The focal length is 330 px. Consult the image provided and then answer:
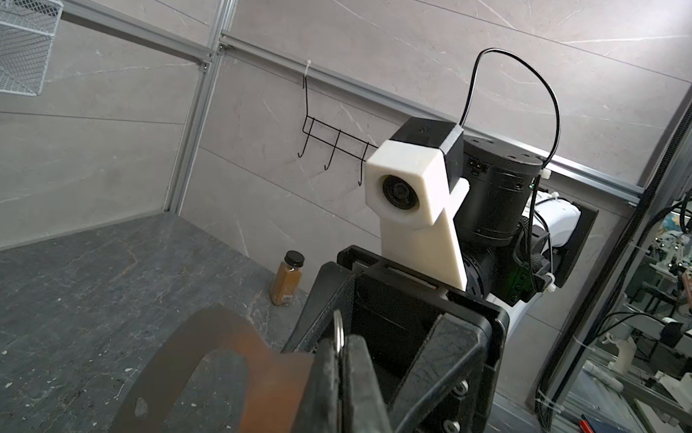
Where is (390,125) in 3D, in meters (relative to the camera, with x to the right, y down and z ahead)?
(0.103, -0.201, 0.756)

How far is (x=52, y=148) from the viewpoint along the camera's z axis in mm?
606

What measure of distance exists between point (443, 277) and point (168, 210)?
0.946 m

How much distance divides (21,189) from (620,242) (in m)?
1.120

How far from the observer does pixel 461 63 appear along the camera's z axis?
0.686 m

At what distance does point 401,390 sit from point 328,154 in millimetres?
710

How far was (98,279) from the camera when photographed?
0.606 m

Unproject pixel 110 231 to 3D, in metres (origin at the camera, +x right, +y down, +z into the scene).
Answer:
(-0.523, 0.027, 0.738)

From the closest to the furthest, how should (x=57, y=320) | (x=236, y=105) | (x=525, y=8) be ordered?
(x=57, y=320) < (x=525, y=8) < (x=236, y=105)

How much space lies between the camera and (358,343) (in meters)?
0.094

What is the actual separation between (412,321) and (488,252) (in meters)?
0.102

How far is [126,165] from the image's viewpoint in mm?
765

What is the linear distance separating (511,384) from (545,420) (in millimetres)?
77

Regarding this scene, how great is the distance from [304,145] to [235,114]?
21.8 centimetres

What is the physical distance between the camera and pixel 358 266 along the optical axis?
0.211 meters

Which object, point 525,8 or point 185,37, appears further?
point 185,37

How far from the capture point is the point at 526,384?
76.4 centimetres

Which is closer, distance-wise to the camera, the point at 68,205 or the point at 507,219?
the point at 507,219

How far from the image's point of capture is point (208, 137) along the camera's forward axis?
0.910 metres

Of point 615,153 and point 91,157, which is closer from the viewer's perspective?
point 615,153

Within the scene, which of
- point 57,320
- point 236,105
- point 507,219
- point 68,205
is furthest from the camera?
point 236,105

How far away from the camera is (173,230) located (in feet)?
2.753

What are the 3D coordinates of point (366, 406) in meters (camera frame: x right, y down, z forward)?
(0.004, 0.036, 0.074)
